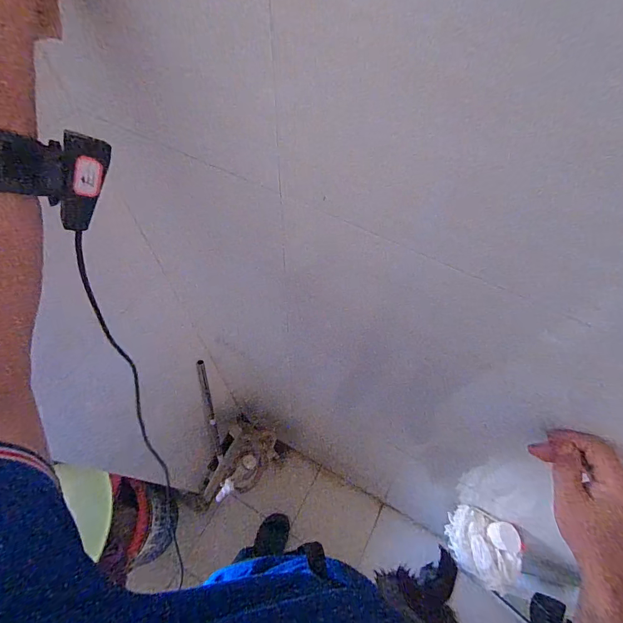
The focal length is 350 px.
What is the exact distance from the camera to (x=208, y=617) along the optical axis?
476mm

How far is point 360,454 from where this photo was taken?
1610 mm

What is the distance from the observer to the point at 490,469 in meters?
0.885

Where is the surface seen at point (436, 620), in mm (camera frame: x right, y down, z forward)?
(481, 1190, 1364)

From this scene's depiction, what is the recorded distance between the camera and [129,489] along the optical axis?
1121 millimetres

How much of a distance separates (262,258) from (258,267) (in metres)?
0.047

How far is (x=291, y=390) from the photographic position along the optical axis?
5.279ft

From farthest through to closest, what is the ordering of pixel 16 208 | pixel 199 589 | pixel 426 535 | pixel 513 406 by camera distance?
1. pixel 426 535
2. pixel 513 406
3. pixel 199 589
4. pixel 16 208

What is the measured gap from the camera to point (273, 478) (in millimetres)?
1585

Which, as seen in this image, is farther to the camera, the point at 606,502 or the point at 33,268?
the point at 606,502

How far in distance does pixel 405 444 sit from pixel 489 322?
683mm

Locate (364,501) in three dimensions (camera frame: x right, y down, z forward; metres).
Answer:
(0.235, 0.842, 1.569)

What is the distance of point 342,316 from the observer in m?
1.528

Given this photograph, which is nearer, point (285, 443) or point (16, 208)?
point (16, 208)

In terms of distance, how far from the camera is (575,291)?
31.52 inches

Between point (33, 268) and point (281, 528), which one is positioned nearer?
point (33, 268)

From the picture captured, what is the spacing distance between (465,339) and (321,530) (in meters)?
1.039

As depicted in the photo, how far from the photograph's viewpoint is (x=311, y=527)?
5.097 feet

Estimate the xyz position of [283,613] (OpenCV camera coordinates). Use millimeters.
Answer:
(-41, 453, 530)

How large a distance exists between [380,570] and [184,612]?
4.283 feet

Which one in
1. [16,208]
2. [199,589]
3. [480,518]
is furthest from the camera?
[480,518]

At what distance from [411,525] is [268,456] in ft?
2.196

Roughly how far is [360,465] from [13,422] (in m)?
1.552
